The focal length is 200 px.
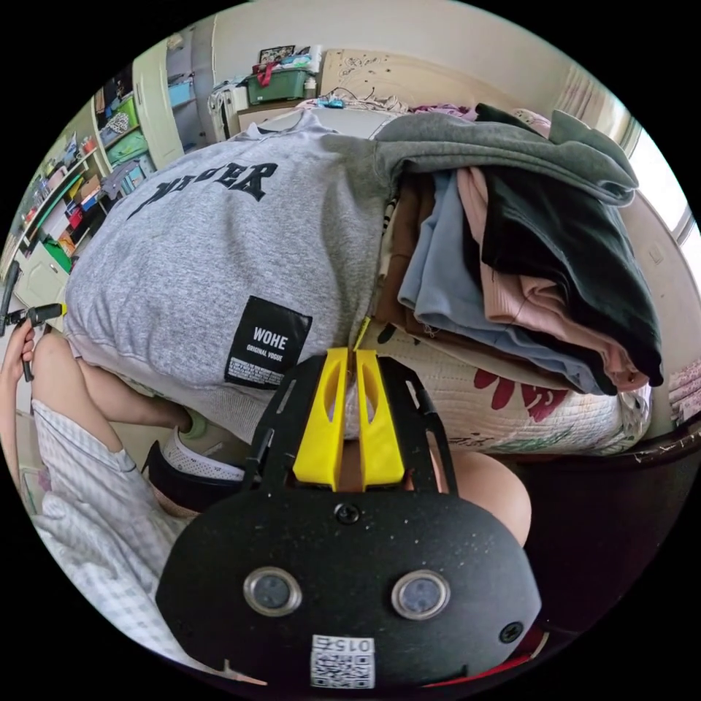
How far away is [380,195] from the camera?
0.794 ft

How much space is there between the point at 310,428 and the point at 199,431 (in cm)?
85.8

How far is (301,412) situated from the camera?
0.261 feet

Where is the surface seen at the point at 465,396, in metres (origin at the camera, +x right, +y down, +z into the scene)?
(0.134, 0.047, 0.220)

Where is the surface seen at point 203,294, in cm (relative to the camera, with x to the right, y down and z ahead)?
(-15.0, -6.2, 17.0)

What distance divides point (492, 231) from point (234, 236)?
25.1 centimetres

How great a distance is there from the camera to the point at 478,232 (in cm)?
14.1

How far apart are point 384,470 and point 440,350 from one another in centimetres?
16.8

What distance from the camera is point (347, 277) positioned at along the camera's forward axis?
7.36 inches

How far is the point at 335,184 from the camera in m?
0.231

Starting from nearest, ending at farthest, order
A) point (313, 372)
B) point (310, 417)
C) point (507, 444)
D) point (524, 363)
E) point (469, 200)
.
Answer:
point (310, 417) → point (313, 372) → point (469, 200) → point (524, 363) → point (507, 444)

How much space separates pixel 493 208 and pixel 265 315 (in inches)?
8.53

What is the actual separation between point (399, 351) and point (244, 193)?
307mm

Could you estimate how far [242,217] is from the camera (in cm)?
19.2

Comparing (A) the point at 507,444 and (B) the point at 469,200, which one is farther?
(A) the point at 507,444

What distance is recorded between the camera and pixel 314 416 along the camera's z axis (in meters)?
0.078

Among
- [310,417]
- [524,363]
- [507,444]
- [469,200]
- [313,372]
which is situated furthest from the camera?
[507,444]

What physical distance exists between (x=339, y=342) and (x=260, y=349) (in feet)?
0.247

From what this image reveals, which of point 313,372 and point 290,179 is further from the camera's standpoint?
point 290,179

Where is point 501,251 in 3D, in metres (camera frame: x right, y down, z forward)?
(0.106, -0.075, 0.113)

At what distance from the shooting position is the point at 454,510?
0.043 metres

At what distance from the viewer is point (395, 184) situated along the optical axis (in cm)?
23.8
